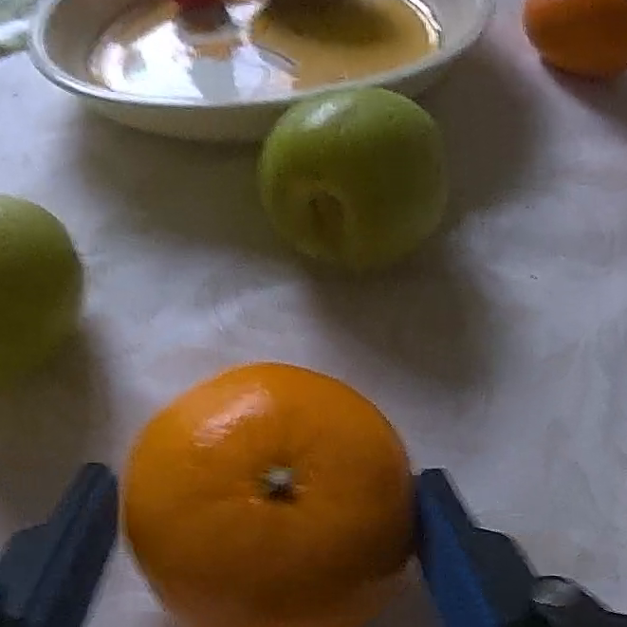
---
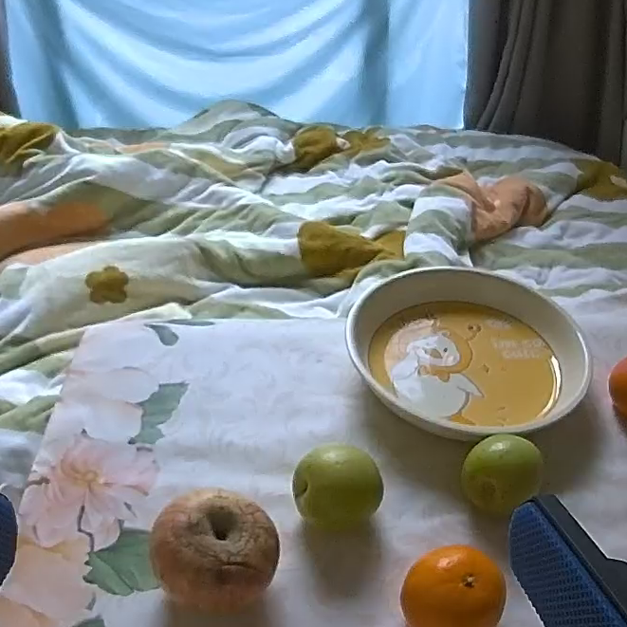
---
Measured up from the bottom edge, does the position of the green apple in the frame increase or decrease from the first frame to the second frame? decrease
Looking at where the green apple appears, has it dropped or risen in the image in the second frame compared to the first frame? dropped
